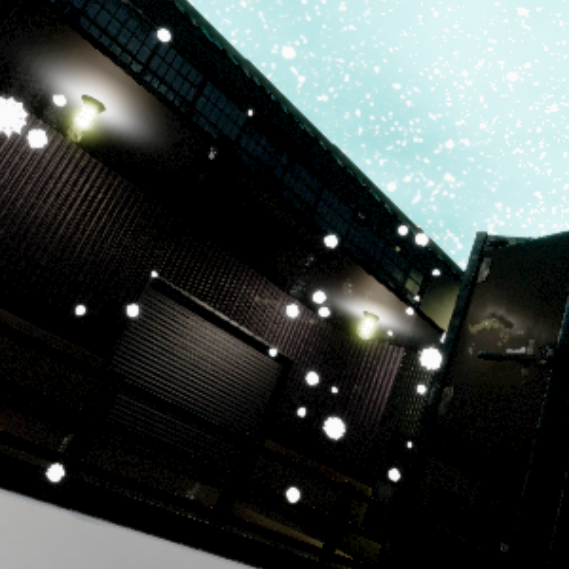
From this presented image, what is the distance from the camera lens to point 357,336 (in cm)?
1728

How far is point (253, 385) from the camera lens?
1589cm

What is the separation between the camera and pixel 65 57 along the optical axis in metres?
8.06

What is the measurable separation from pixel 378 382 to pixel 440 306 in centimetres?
280

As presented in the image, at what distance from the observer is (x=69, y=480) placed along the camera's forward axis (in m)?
8.07

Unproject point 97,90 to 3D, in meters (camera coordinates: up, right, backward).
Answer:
(2.99, -2.85, -8.67)

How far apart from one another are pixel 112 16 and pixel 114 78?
2.48 m

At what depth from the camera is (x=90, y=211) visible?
11.9 m

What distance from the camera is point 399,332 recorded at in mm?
15036

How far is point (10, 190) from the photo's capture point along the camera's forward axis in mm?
10769

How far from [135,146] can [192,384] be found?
6312mm

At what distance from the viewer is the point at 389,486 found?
16.5 metres

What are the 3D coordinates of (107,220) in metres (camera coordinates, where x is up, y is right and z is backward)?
(1.39, -3.68, -12.19)

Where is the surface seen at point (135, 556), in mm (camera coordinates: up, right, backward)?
(-2649, -1534, -6558)

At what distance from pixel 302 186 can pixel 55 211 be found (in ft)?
17.3

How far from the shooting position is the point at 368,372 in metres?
16.7
